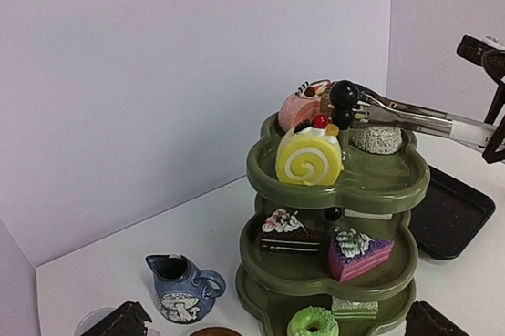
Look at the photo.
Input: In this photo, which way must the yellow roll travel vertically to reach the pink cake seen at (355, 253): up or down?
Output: Down.
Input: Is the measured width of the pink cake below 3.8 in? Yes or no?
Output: Yes.
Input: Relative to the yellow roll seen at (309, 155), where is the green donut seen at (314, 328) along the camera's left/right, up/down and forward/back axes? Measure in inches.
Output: 0.9 in right; 9.0 in down; 4.5 in forward.
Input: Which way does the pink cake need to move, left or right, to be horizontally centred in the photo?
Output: Left.
